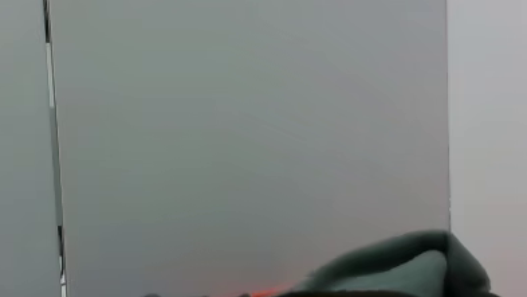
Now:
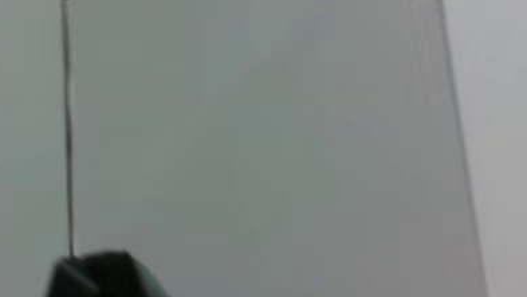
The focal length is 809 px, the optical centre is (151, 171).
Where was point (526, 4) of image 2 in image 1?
out of view
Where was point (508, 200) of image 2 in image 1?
out of view
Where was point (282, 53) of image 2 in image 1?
out of view
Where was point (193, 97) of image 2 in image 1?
out of view
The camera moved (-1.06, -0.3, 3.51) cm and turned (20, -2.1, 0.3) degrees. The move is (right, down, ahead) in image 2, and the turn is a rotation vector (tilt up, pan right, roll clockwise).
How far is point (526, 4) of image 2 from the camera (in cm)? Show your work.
In image 1: out of view, so can't triangulate
Estimated depth ≈ 73.6 cm
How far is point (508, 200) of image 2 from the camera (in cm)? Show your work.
In image 1: out of view, so can't triangulate
Estimated depth ≈ 73.6 cm
